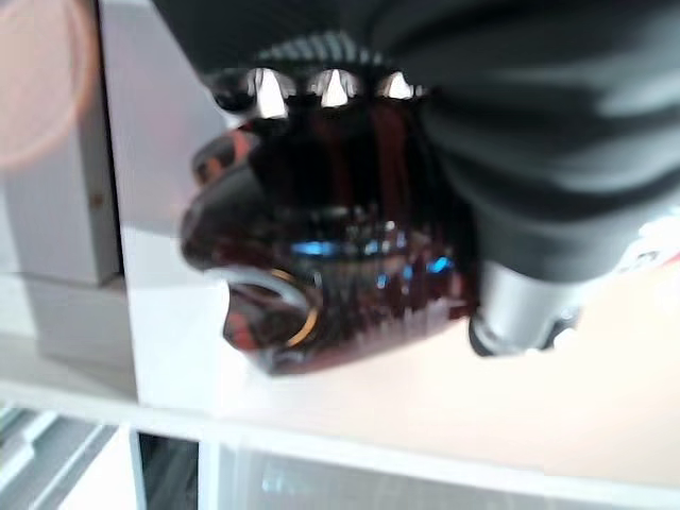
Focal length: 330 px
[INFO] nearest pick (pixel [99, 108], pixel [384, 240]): pixel [384, 240]
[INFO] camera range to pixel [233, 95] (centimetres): 10.1
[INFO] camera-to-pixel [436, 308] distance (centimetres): 9.2
